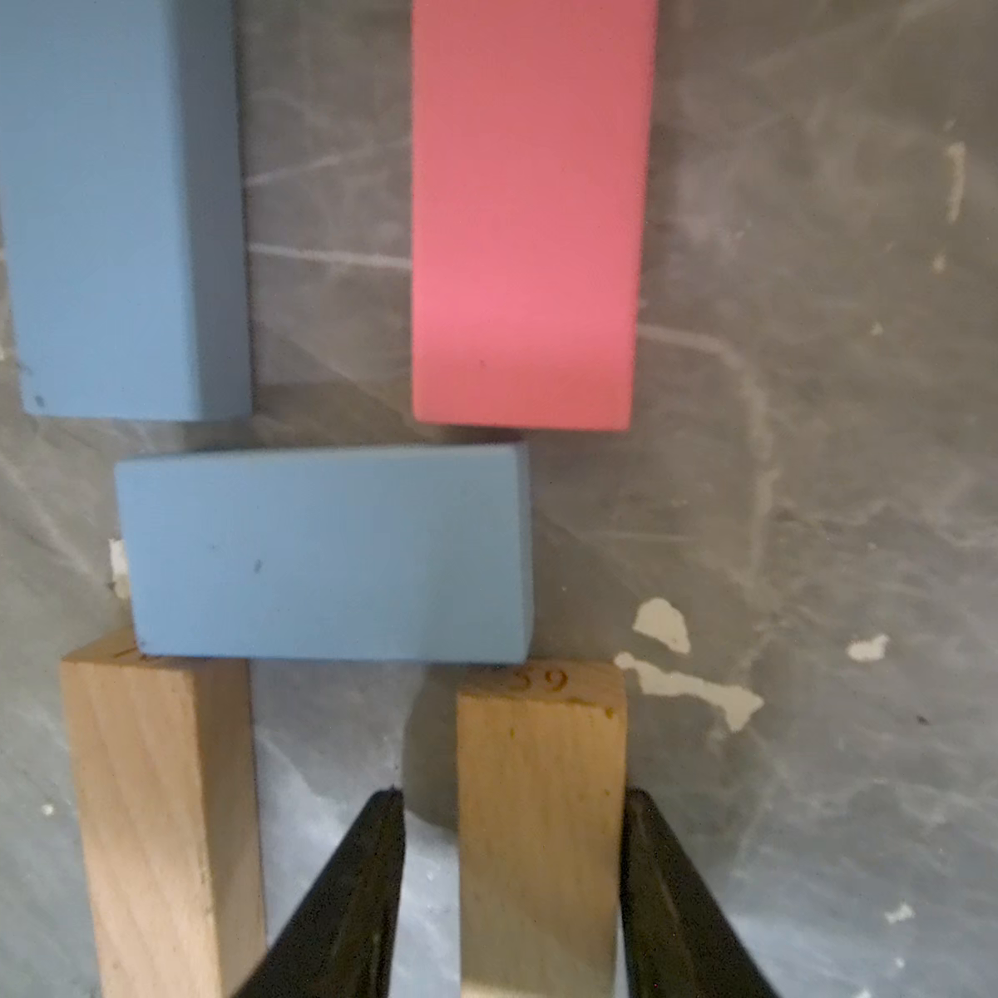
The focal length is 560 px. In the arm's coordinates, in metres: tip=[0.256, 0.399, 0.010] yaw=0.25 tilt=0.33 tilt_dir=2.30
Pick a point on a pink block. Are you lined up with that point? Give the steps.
Pink block: pixel (532, 74)
Spot straight below the gripper: (500, 823)
Error right in the image ≈ 0.006 m
Error up in the image ≈ 0.100 m
Image right, in the arm's axes = (cos(yaw), sin(yaw)) = (cos(0.25), sin(0.25)) = (0.969, 0.247)
Image up, in the arm's axes = (-sin(yaw), cos(yaw)) = (-0.247, 0.969)
Move = error right × image right + error up × image up = 0.006 × (0.969, 0.247) + 0.100 × (-0.247, 0.969) = (-0.019, 0.098) m
Target = tip + move = (0.256, 0.399) + (-0.019, 0.098) = (0.237, 0.497) m
Distance to move = √((-0.019)² + 0.098²) = 0.100 m
Lined up (within 0.02 m)? 0.100 ≥ 0.02, so no
